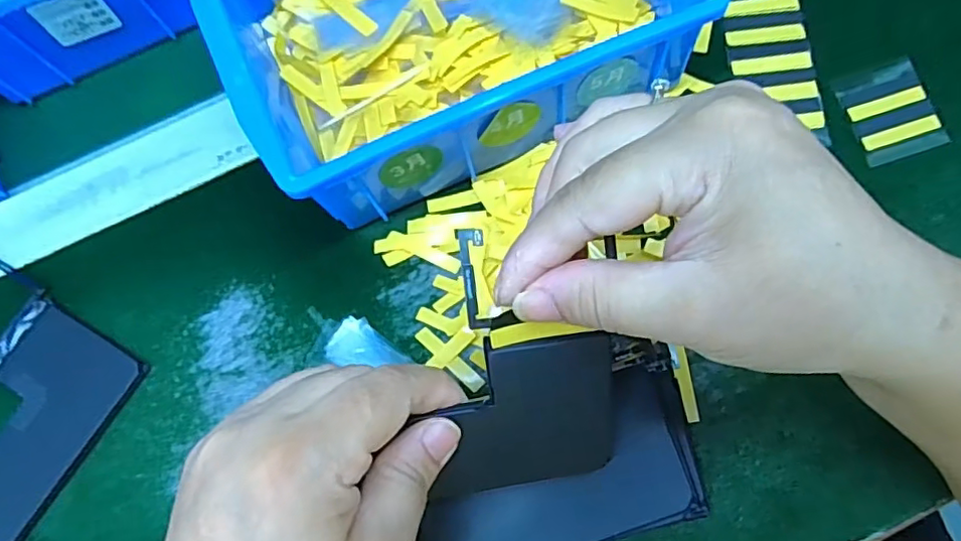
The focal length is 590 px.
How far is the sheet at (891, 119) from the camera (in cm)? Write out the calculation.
Edge pixels: (869, 69), (911, 156)
Real span ≈ 4.8 cm
Apparent span = sqrt((911 - 869)^2 + (156 - 69)^2) = 97 px
Depth = focal length * real span / apparent span = 590 * 4.8 / 97 = 29.2 cm
